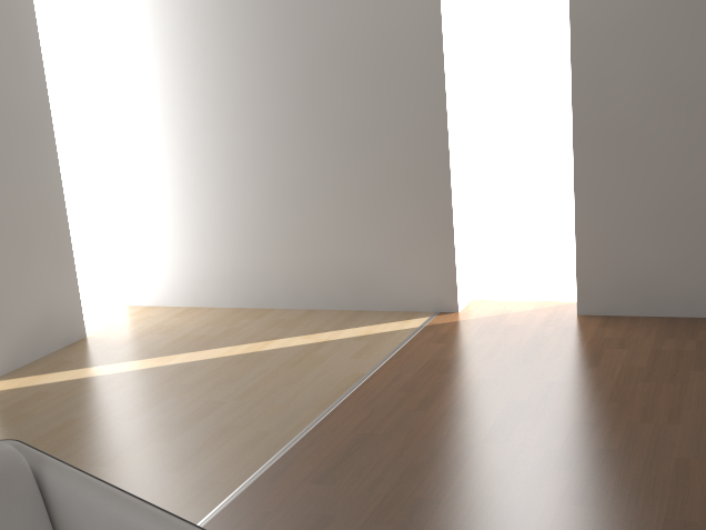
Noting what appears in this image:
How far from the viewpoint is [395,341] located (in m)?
5.30

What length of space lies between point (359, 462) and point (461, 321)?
198 cm

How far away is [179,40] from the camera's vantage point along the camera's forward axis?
19.9ft

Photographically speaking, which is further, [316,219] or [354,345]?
[316,219]

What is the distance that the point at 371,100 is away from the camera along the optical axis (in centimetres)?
570

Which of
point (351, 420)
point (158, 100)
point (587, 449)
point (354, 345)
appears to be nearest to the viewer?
point (587, 449)

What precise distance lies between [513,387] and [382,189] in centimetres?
178

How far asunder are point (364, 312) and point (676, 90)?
2198 mm

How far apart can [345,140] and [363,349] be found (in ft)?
4.34

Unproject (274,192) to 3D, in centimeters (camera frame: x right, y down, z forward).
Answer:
(-47, -44, 606)

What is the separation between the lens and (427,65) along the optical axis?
5.53 meters

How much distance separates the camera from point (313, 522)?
10.8ft

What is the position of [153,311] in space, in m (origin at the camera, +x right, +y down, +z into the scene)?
(-1.28, 0.30, 6.43)

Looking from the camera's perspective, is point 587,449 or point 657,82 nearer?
point 587,449

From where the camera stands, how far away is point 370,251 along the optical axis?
19.4ft

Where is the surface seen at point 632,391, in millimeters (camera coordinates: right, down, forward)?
(1226, 555, 4236)

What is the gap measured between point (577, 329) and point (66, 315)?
2912 mm

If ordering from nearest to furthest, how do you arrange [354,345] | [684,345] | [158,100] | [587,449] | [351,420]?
[587,449]
[351,420]
[684,345]
[354,345]
[158,100]

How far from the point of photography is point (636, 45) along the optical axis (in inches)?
200

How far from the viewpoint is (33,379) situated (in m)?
5.19

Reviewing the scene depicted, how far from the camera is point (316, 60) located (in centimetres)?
577

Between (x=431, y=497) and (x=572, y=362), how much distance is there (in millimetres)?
1555

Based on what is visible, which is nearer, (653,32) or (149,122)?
(653,32)
